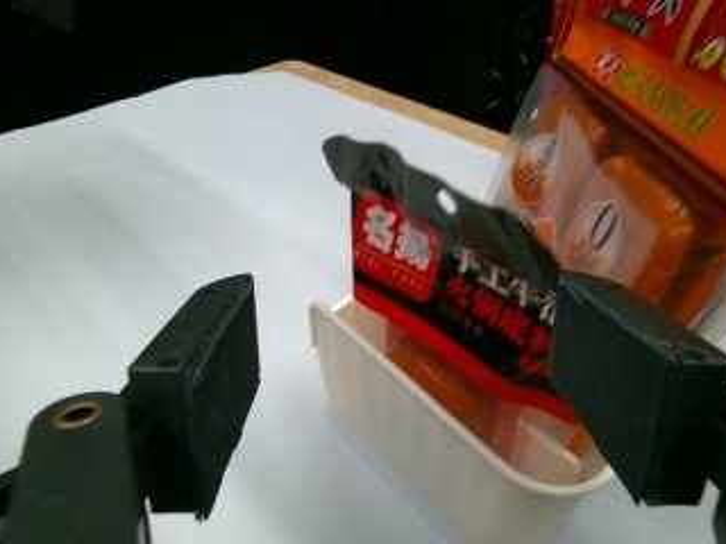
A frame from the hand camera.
How much farther away does the spot at (554,62) sit than the spot at (414,309)? 70 mm
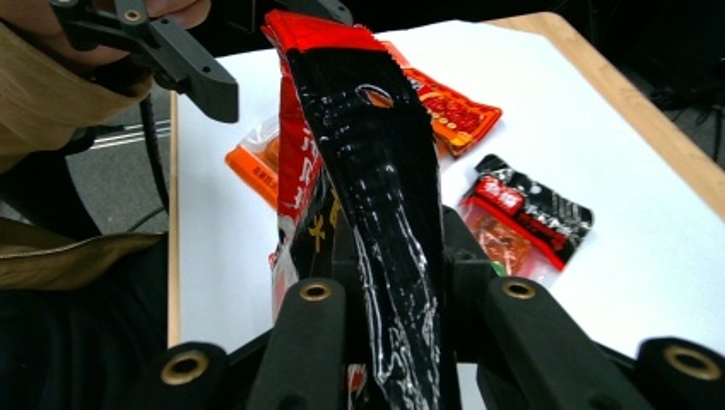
How much farther away does the spot at (530,120) sit than the spot at (424,392)? 367 mm
